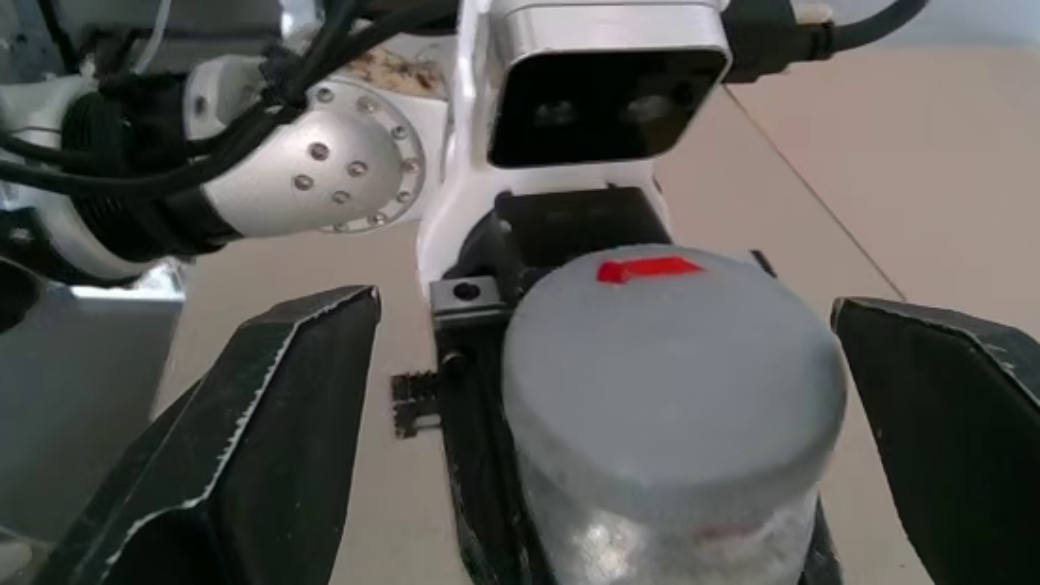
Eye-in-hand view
### Quick check: the grey cap at pixel (678, 395) wider than 30 mm?
Options: Yes | No
Yes

